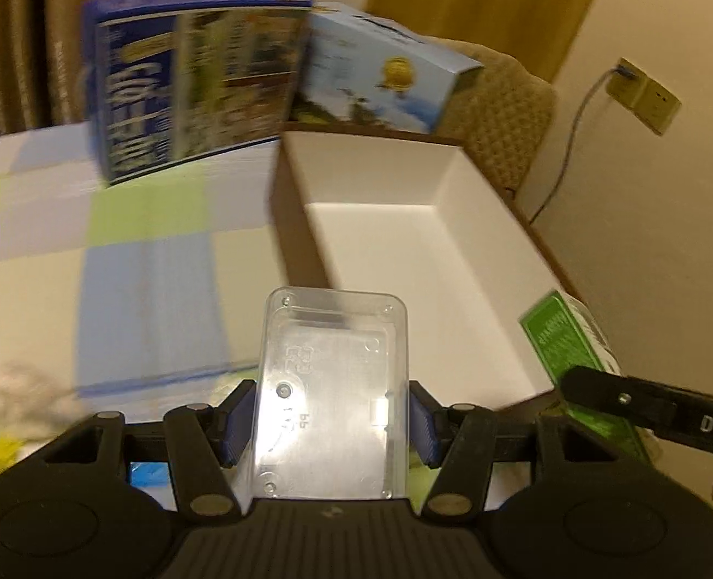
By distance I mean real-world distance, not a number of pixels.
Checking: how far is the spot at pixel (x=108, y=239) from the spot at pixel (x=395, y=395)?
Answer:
Around 39.2 cm
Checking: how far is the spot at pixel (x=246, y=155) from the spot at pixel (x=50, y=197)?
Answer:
Around 28.1 cm
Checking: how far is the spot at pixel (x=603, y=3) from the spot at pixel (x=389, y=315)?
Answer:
Around 95.0 cm
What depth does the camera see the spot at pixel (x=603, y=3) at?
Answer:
Around 60.3 cm
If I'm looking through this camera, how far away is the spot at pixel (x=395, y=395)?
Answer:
Around 13.2 cm
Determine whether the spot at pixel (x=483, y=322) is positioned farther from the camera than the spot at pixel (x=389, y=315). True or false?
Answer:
True
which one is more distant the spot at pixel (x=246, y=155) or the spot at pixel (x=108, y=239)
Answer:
The spot at pixel (x=246, y=155)
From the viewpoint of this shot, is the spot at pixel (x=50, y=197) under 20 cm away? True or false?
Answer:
False
